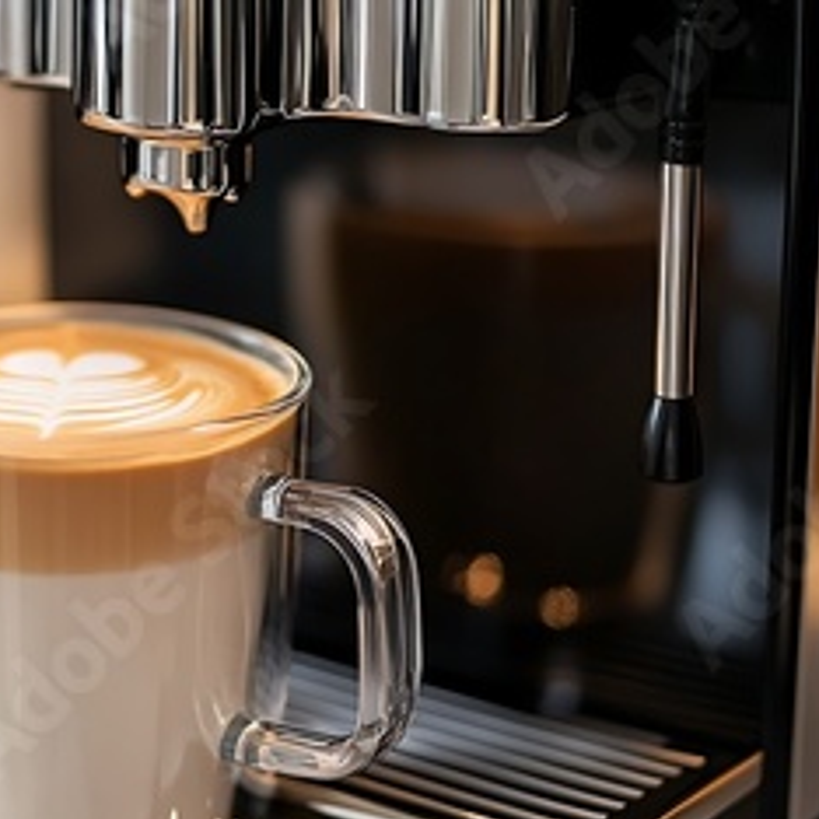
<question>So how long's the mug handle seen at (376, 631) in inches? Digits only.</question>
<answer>2.1</answer>
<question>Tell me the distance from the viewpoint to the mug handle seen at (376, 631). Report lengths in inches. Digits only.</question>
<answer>30.3</answer>
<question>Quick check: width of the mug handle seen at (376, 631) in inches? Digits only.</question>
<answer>1.4</answer>
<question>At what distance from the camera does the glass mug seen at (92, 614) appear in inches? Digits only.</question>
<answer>30.0</answer>
